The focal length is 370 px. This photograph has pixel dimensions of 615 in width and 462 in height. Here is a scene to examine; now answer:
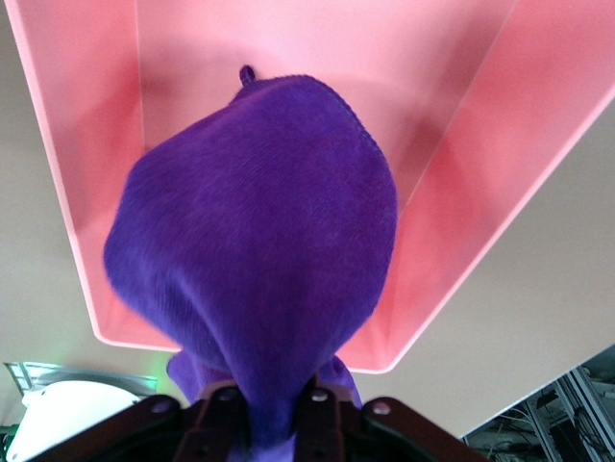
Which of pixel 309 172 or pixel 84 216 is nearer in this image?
pixel 309 172

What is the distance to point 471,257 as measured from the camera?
22.6 centimetres

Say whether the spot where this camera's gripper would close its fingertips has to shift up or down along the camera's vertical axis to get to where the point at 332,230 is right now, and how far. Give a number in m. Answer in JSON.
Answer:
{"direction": "up", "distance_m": 0.061}

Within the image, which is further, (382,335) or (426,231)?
(382,335)

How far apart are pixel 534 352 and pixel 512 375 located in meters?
0.07

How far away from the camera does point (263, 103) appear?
209 mm

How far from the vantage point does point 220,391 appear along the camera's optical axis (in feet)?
0.39

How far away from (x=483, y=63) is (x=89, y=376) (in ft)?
2.02

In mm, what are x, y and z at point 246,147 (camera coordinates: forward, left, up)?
(189, 32, 43)

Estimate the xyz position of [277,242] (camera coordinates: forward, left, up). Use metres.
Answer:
(0.156, 0.014, -0.004)

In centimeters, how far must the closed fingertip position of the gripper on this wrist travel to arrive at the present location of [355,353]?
18.6

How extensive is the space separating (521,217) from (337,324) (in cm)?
27.8

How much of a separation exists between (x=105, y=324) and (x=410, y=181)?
0.27 m

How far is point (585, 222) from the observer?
13.58 inches

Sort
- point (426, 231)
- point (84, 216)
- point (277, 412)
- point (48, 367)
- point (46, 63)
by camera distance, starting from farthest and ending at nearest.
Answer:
point (48, 367) > point (426, 231) > point (84, 216) > point (46, 63) > point (277, 412)

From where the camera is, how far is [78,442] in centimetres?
9.6

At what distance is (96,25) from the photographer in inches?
7.18

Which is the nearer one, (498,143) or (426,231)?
(498,143)

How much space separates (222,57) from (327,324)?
188 mm

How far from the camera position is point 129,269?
0.15 metres

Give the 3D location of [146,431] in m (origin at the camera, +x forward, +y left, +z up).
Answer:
(0.100, 0.044, -0.054)

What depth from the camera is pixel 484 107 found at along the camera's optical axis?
0.23 metres

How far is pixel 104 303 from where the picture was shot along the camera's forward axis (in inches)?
10.87

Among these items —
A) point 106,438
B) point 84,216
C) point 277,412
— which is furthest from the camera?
point 84,216

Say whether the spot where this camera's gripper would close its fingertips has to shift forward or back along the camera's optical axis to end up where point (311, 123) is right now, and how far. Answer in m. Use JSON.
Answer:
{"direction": "forward", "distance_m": 0.044}

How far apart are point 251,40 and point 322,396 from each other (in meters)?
0.21

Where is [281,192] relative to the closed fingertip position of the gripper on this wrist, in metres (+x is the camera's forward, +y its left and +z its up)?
(0.006, 0.002, 0.078)
